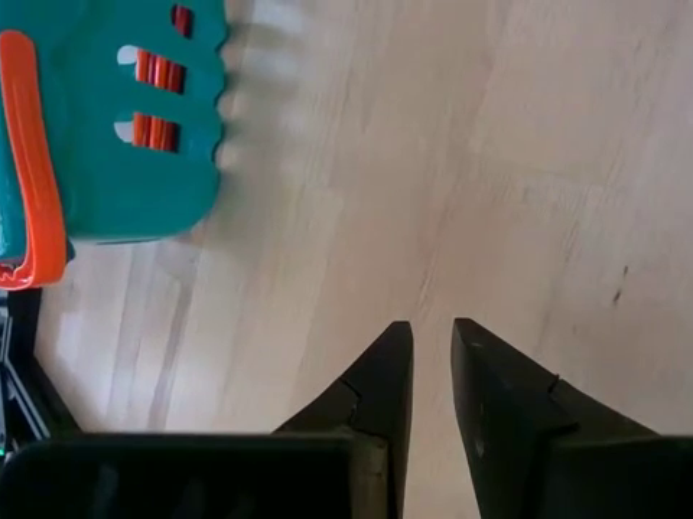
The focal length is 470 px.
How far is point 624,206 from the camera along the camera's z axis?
122 millimetres

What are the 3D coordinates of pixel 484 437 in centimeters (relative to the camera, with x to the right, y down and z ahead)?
(2.3, 3.0, 7.7)

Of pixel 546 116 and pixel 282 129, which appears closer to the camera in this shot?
pixel 546 116

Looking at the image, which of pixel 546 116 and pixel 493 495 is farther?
pixel 546 116

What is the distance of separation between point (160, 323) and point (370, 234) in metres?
0.17

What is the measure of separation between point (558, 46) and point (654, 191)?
0.05 m

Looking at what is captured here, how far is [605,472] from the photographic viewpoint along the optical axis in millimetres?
41

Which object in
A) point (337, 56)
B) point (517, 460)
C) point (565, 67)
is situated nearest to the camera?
point (517, 460)

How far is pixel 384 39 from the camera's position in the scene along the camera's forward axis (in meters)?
0.18

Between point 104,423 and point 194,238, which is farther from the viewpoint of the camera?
point 104,423

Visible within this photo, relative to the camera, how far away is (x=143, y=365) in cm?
31.0

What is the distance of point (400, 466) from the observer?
7.5 centimetres

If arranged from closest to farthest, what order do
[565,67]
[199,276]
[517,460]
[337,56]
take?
[517,460] < [565,67] < [337,56] < [199,276]

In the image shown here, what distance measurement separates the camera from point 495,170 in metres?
0.15

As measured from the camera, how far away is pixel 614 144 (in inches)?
4.89

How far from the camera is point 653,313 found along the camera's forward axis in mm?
117

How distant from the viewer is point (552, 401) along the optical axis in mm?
64

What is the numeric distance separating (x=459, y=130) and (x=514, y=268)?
51 mm

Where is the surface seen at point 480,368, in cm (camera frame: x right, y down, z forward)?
(2.3, 1.9, 7.8)

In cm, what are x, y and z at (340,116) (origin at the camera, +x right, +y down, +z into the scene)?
(-0.2, -6.0, 19.5)

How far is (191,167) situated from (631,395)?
0.669 feet

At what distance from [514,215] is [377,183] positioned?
0.189 feet

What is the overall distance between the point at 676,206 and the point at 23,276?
0.23 m
